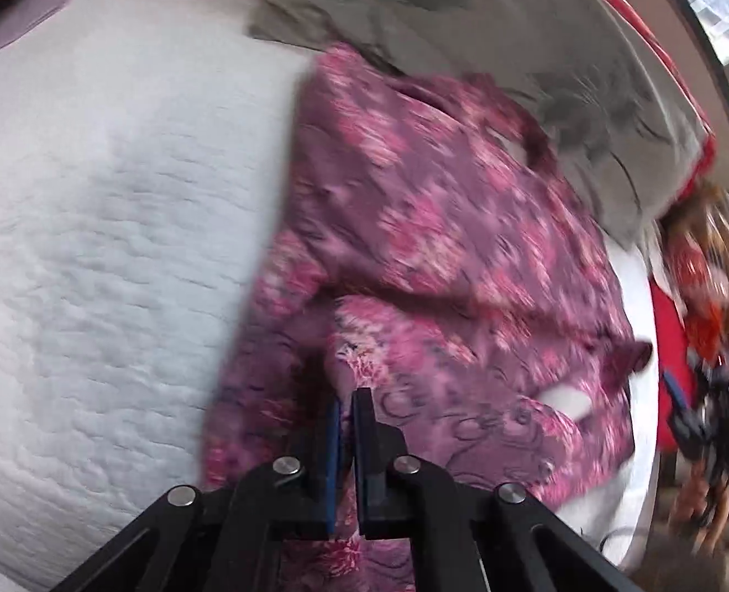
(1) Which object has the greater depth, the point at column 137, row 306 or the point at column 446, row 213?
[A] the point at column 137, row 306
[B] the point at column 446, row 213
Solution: B
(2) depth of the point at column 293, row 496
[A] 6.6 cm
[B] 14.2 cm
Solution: A
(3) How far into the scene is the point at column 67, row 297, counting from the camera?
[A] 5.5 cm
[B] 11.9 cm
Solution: B
